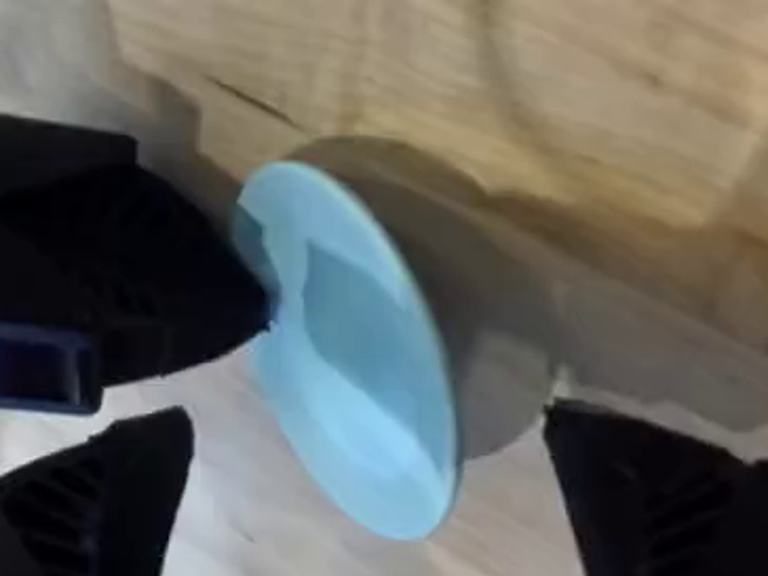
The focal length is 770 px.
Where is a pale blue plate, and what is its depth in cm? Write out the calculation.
Position in the image: (351, 359)
Endpoints: (272, 165), (421, 537)
Span in the image = √((421 − 272)² + (537 − 165)²) = 401 px
True span ≈ 11.1 cm
Depth = focal length × true span ÷ span in the image = 770 × 11.1 ÷ 401 = 21.3 cm
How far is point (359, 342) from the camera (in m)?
0.22
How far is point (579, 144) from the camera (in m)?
0.18
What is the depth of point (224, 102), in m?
0.23
